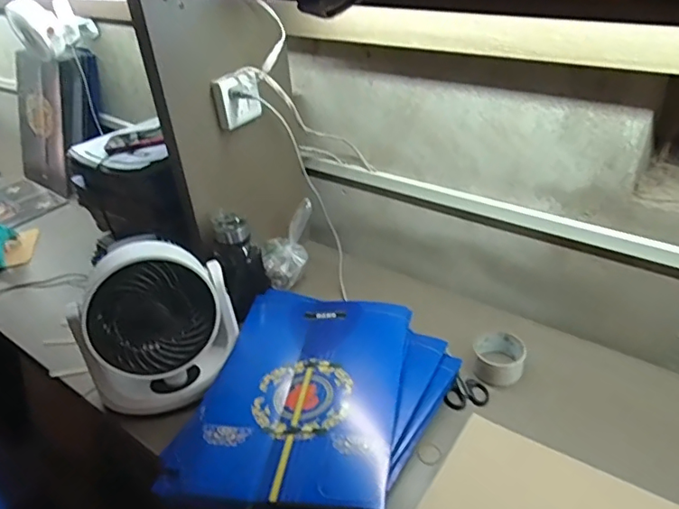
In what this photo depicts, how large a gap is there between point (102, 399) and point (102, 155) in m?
0.555

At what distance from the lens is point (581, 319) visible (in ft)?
3.710

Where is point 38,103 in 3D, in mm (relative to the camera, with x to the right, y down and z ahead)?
(-997, -501, 1782)

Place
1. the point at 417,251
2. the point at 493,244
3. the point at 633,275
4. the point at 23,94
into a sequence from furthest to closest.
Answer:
1. the point at 23,94
2. the point at 417,251
3. the point at 493,244
4. the point at 633,275

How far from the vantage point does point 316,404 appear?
828 mm

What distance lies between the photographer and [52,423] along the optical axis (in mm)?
1570

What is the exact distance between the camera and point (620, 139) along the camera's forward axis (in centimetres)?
90.8

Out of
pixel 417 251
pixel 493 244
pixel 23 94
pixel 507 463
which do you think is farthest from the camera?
pixel 23 94

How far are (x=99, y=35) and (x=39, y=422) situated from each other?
1.198m

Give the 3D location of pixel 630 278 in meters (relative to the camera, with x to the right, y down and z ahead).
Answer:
(0.545, 0.045, 1.007)

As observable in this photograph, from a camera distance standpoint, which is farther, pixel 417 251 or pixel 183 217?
pixel 417 251

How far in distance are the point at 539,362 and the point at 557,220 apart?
0.279 meters

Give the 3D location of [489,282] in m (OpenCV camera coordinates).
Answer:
(0.341, 0.063, 1.222)

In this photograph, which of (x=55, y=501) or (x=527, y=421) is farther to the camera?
(x=55, y=501)

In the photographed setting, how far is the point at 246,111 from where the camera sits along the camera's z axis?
1.039m

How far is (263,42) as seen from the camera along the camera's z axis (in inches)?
40.25

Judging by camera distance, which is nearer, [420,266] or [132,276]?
[132,276]

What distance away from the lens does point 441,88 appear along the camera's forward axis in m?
1.058

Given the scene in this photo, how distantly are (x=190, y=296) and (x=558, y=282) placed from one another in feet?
2.415

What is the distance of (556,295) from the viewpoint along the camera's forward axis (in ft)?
3.717

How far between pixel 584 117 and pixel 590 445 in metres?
0.536

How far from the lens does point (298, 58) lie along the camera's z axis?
126.5 centimetres

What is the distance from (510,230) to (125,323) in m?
0.756
